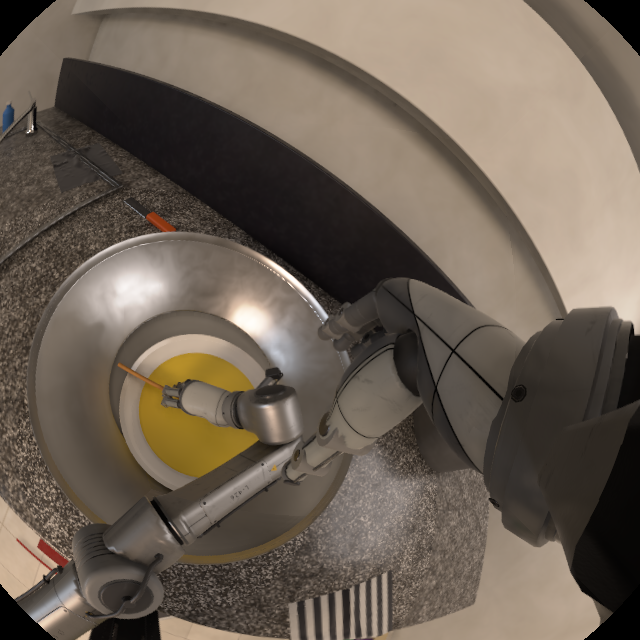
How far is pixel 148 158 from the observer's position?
818mm

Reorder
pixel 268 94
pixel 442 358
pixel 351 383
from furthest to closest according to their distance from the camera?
pixel 268 94 > pixel 351 383 > pixel 442 358

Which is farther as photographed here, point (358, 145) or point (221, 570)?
point (358, 145)

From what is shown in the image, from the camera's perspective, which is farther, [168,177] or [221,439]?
[168,177]

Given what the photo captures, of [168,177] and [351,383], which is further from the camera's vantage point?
[168,177]

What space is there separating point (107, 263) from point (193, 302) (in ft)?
0.92

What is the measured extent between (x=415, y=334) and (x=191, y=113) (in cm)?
113.5

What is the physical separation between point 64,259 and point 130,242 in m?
0.31

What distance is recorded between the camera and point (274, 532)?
0.36 meters

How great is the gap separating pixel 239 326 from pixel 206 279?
173mm

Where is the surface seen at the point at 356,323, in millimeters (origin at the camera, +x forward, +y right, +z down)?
(170, 25, 2)

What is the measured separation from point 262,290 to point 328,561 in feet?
2.74

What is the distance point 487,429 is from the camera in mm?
47

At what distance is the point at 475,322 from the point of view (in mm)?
66

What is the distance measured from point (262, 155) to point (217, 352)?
684mm

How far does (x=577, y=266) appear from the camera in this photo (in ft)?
2.21

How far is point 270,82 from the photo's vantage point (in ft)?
2.88

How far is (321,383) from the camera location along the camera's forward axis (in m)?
0.68

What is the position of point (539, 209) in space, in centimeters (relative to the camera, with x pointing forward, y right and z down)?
(63.1, 84.5, -42.6)

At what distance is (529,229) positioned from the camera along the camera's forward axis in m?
0.70

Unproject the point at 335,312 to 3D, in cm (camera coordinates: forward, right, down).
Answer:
(103.7, 6.4, -3.1)

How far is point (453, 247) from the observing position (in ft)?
4.04

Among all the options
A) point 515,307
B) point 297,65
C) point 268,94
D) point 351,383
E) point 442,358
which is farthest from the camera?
point 515,307
